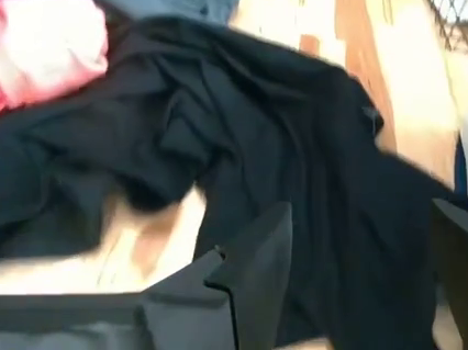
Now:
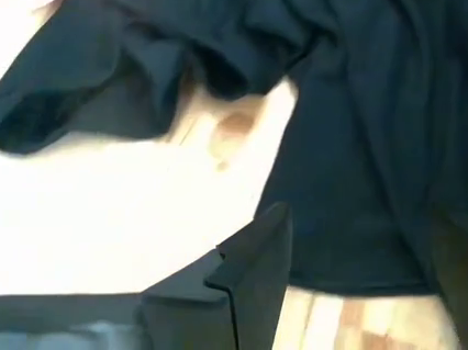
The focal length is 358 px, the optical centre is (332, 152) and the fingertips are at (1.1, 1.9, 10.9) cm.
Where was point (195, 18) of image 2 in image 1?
[114, 147]
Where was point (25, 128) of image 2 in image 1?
out of view
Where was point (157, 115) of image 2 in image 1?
[85, 233]
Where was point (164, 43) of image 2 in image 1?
[86, 169]
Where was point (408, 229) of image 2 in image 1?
[300, 297]
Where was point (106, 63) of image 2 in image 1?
[33, 194]
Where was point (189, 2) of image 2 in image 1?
[108, 134]
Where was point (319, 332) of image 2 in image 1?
out of view
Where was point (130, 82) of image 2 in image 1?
[56, 207]
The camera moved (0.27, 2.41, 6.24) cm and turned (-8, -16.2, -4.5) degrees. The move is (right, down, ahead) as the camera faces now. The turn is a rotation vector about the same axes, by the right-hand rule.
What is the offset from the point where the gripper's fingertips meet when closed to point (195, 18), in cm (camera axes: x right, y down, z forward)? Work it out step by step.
In image 1: (114, 147)
Lens distortion: small
Corrected for the turn = (114, 147) rotated by (8, 16.2, 4.5) degrees = (236, 88)
Parallax in y = 88 - 18 = 70 px
Pixels from centre = 88 - 152 = -64 px
Depth = (focal length · move down - pixels from centre · move ahead) / parallax = (358 · 2.41 - (-64) · 6.24) / 70 = (862.78 - (-399.36)) / 70 = 1262.14 / 70 = 18.0 cm
Right of the camera = (x - centre x) · depth / focal length = (195 - 332) · 18.0 / 358 = -6.9 cm
Down from the camera = (y - centre y) · depth / focal length = (18 - 152) · 18.0 / 358 = -6.7 cm
From the fingertips = (right, down, depth) - fingertips = (-6.9, -6.7, 18.0) - (1.1, 1.9, 10.9) = (-8.0, -8.6, 7.1) cm
Between the fingers? no
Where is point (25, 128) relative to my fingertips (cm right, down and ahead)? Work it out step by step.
In image 1: out of view, so can't triangulate
Depth ≈ 15.1 cm
Right of the camera ≈ -13.1 cm
Down from the camera ≈ -1.0 cm
From the fingertips = (right, down, depth) - fingertips = (-13.1, -1.0, 15.1) - (1.1, 1.9, 10.9) = (-14.2, -2.9, 4.2) cm
Between the fingers? no
